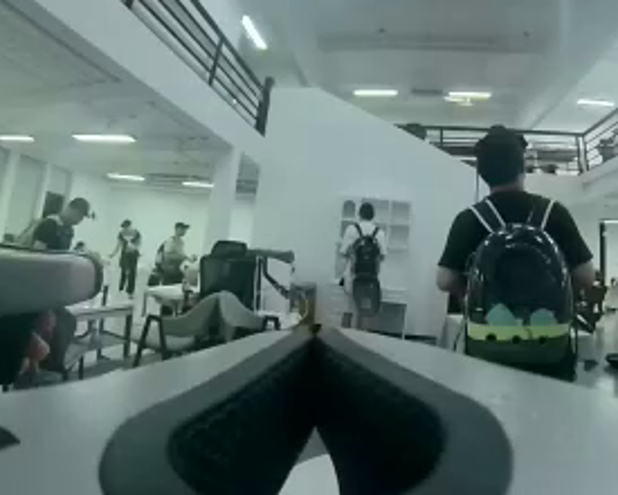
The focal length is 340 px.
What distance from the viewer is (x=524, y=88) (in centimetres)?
782.3

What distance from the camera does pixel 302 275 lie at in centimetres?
515.4

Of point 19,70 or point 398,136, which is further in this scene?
point 398,136

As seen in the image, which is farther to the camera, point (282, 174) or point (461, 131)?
point (461, 131)

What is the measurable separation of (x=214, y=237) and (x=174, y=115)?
173.6 cm

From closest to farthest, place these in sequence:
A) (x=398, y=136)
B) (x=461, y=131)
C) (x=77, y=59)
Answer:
(x=77, y=59)
(x=398, y=136)
(x=461, y=131)

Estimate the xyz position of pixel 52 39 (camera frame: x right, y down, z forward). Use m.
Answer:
(-2.469, -1.809, 2.346)

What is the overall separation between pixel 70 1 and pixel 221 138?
2604mm

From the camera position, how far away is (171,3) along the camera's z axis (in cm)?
307.3

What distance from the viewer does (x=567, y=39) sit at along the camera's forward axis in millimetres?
5437

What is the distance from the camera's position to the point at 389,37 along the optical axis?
662.4cm

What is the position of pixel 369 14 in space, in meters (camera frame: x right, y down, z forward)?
(1.313, -4.845, 5.976)

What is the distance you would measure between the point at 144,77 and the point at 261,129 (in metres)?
2.994

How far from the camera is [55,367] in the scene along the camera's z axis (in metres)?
1.516

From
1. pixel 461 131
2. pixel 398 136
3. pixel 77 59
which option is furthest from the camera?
pixel 461 131

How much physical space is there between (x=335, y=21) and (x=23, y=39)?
20.065ft

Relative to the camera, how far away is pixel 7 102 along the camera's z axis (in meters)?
3.745

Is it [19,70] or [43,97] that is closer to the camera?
[19,70]

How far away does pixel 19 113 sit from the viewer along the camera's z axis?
158.63 inches

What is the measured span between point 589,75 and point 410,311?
24.867 ft

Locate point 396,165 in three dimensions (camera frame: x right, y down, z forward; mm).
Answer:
(1341, -1212, 4950)

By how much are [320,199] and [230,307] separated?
9.811 feet

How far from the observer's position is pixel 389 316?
4691mm
